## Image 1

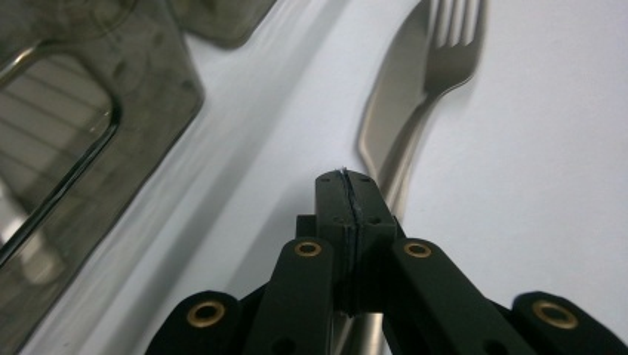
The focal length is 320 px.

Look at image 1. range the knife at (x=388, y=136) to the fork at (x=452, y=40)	63 millimetres
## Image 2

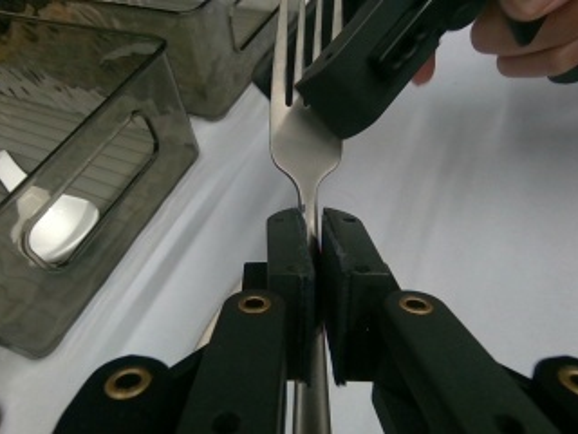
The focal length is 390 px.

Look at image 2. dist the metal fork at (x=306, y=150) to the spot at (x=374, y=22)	40 millimetres
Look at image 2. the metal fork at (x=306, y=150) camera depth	117 millimetres
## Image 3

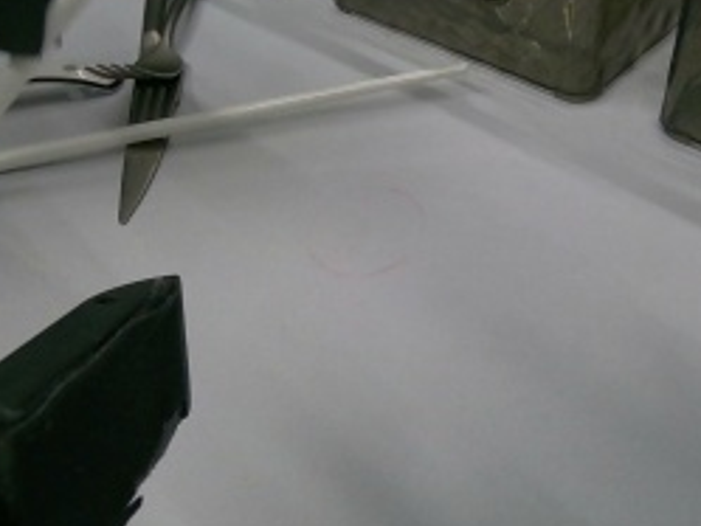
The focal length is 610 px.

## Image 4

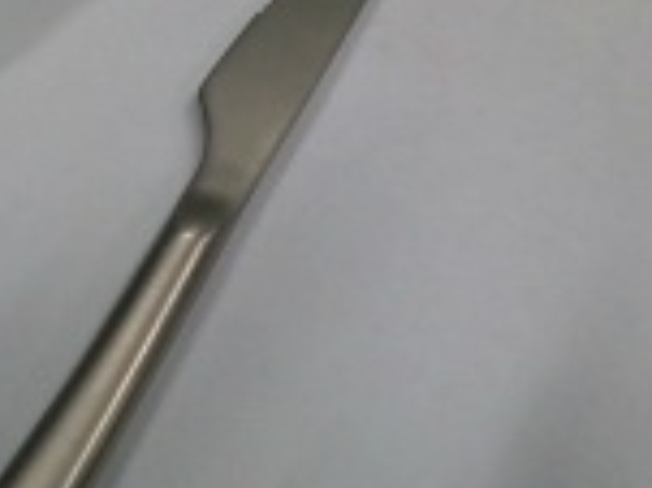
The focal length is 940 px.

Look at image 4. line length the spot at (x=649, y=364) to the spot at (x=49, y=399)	100 millimetres
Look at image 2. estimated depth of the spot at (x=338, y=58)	84 millimetres
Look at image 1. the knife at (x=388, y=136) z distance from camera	130 millimetres
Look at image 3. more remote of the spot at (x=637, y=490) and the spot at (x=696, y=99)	The spot at (x=696, y=99)
